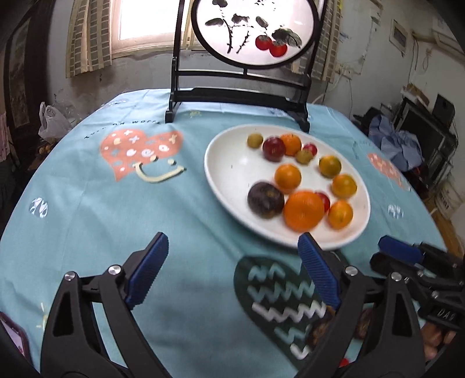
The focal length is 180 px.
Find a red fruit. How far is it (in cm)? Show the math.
Pixel: (273, 146)
Edge pixels: (274, 136), (274, 162)
Size in pixels = 162 − 136 = 26 px
Physical size ≈ 4.1 cm
Depth = focal length × physical size ÷ size in pixels = 180 × 4.1 ÷ 26 = 28.4 cm
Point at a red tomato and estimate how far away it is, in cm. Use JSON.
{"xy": [278, 49], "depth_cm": 32.9}
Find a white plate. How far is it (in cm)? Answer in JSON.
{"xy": [234, 166], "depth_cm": 26.8}
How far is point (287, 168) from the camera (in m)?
0.224
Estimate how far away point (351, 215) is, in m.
0.190
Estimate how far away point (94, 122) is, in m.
0.319
